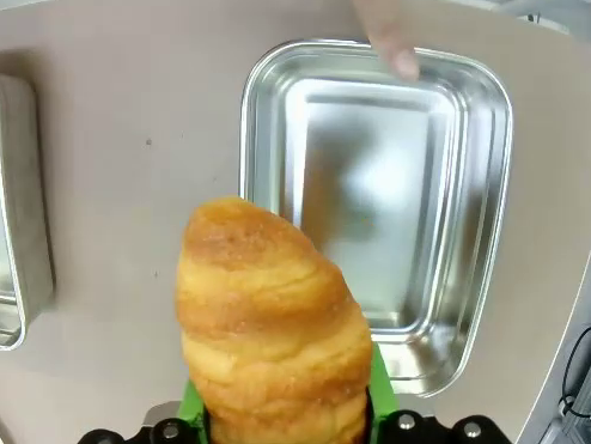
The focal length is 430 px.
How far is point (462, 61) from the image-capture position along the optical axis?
17.6 cm

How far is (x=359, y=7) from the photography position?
160mm

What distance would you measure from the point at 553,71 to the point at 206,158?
8.69 inches

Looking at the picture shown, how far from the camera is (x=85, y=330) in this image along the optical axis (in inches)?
11.25

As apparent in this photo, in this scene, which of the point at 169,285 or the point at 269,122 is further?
the point at 169,285

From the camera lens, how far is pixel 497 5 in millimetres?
941

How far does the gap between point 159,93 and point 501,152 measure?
18.8cm

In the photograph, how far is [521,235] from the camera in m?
0.255

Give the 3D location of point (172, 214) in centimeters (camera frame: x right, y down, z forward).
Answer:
(-7.5, -0.5, 25.8)

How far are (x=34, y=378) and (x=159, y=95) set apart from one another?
0.856 ft

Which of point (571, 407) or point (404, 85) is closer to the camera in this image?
point (404, 85)

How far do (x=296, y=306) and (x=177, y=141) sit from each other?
0.553ft

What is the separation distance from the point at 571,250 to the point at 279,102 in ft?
0.715

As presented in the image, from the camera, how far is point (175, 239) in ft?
0.863

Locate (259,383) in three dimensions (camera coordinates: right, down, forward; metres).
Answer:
(-0.009, 0.041, 0.104)

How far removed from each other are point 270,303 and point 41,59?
23.5cm

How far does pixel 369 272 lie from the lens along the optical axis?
0.265 m

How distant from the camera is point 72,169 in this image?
25.1cm

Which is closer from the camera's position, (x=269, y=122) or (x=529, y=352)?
(x=269, y=122)

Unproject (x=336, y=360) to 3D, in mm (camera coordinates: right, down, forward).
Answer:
(11, 37, 111)

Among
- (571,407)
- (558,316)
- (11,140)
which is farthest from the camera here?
(571,407)

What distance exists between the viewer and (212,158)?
0.248 m

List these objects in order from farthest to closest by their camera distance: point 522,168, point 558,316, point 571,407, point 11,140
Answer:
point 571,407 > point 558,316 > point 522,168 > point 11,140
